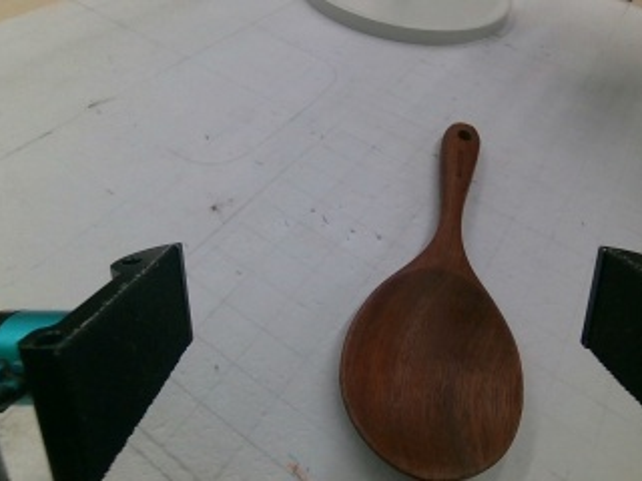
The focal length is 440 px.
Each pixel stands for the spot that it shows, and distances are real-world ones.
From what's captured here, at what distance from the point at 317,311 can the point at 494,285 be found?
0.301 ft

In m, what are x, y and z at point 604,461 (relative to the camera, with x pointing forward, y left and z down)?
(0.169, -0.115, 0.090)

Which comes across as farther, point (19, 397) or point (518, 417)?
point (518, 417)

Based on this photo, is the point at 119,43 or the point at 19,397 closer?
the point at 19,397

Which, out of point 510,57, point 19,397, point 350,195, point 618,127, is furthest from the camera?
point 510,57

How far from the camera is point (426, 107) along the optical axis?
0.305 meters

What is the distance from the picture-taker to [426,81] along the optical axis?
325mm

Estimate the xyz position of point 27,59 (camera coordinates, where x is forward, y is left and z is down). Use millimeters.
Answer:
(303, 198, -123)

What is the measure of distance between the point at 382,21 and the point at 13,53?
0.884ft

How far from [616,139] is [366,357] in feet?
0.861

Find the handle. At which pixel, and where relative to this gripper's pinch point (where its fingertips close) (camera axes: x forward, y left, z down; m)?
(454, 175), offset (0.133, -0.061, -0.045)

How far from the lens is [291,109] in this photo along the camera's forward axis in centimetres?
29.2

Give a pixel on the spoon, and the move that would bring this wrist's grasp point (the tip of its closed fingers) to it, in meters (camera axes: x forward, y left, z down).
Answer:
[438, 339], offset (0.072, -0.035, 0.035)

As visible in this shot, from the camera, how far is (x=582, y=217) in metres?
0.252

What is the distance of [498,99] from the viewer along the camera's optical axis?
0.320 metres

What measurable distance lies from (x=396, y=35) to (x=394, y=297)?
10.02 inches

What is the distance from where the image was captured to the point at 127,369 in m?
0.073

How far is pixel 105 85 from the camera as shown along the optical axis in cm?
29.2

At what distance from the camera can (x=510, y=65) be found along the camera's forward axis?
35.2cm
